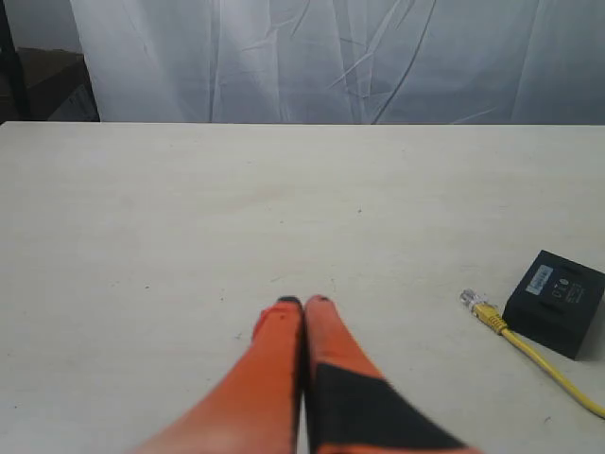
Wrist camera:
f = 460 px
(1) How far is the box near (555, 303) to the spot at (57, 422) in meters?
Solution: 0.347 metres
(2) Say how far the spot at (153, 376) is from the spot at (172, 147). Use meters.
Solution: 0.362 metres
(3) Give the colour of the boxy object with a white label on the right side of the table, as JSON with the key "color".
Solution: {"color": "black"}
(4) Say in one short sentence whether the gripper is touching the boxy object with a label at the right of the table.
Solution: No, the gripper is not touching the boxy object.
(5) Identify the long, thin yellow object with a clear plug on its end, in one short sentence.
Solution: It is a network cable.
